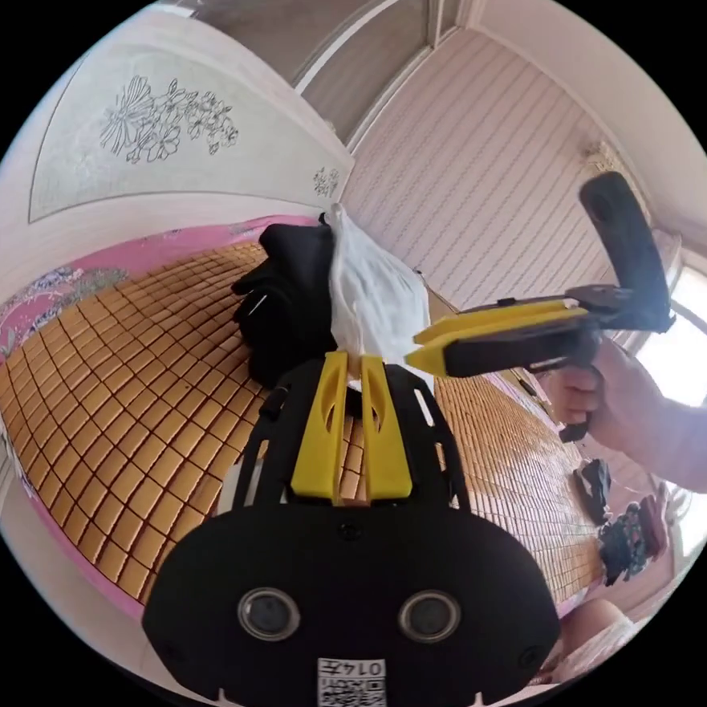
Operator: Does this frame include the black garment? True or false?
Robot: True.
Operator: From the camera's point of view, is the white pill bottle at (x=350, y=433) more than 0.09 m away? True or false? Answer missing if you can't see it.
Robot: missing
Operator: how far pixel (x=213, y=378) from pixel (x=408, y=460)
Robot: 0.225 m.
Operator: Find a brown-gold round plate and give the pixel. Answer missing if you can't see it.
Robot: missing
